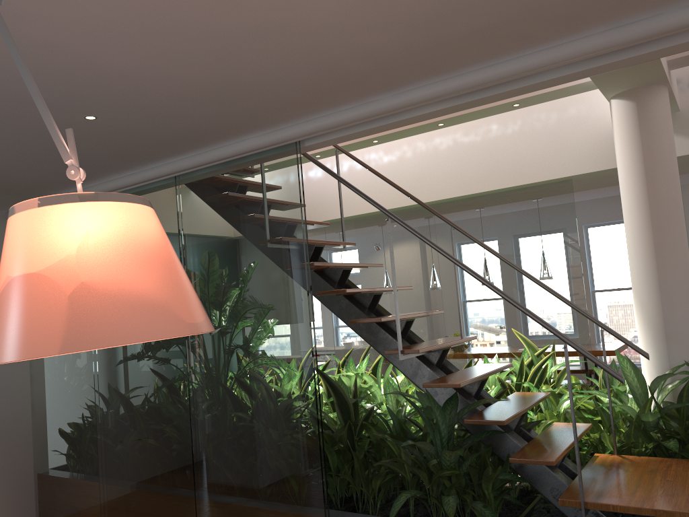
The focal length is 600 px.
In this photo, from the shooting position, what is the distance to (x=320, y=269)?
3.56 m

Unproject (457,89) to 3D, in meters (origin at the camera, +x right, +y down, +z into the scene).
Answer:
(0.47, -0.70, 2.48)

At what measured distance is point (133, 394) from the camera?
375 cm

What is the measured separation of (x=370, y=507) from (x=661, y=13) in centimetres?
254

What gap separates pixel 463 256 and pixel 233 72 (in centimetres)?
331

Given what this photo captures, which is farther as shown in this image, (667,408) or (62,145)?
(667,408)

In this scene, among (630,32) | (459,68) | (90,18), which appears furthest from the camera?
(459,68)

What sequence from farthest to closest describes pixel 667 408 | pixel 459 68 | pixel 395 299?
pixel 667 408
pixel 395 299
pixel 459 68

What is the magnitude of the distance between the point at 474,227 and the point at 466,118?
3.61 ft

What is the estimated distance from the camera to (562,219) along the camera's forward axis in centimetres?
472

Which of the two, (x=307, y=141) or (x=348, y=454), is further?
(x=348, y=454)

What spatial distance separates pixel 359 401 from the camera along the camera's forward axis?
3.74 m

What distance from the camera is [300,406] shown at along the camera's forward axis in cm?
302

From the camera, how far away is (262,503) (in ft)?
10.3

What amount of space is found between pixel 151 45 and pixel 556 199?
142 inches

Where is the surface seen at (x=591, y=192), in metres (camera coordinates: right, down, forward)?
(2.93, -0.79, 7.09)

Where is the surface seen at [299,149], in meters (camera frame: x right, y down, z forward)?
(-0.24, -0.57, 3.10)

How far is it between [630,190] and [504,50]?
1.76 metres

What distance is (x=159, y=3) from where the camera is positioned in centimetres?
173

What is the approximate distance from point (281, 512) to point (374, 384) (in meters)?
1.51

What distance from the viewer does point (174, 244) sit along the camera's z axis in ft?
11.7

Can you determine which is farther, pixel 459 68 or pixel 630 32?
pixel 459 68

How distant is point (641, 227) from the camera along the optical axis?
353cm
